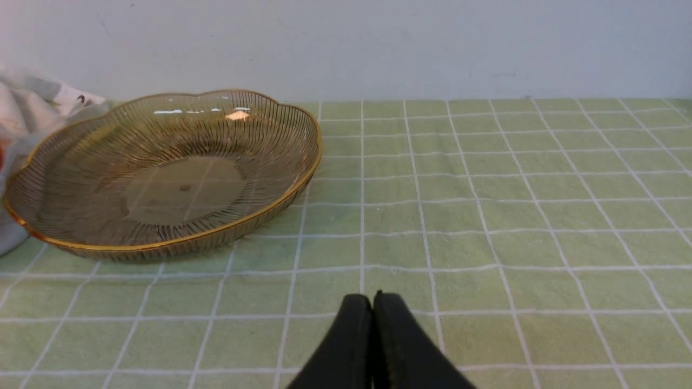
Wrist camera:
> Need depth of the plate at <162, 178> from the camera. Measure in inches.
17.5 inches
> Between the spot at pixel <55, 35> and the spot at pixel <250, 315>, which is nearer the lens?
the spot at pixel <250, 315>
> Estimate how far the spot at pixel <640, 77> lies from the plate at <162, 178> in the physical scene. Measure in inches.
20.0 inches
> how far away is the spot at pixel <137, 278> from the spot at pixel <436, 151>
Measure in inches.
11.1 inches
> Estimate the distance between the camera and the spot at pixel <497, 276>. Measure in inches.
13.0 inches
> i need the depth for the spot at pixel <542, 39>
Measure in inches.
20.3 inches
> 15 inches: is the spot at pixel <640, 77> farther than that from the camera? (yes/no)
yes
